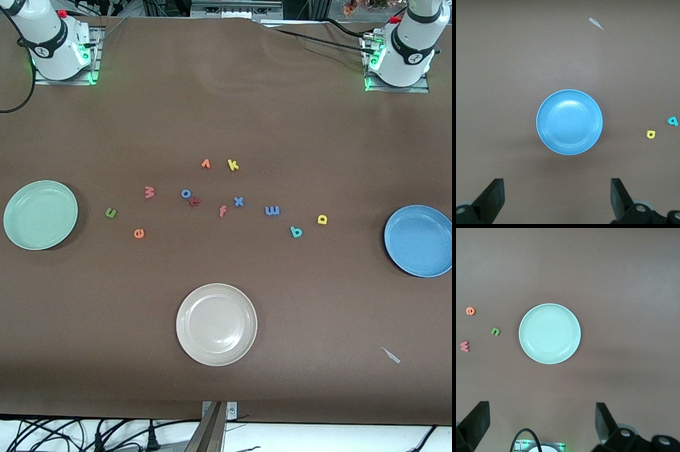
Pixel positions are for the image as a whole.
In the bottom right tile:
you're the gripper. is the green plate seen at column 549, row 333 less than 200 millimetres from your fingertips? (yes/no) -> No.
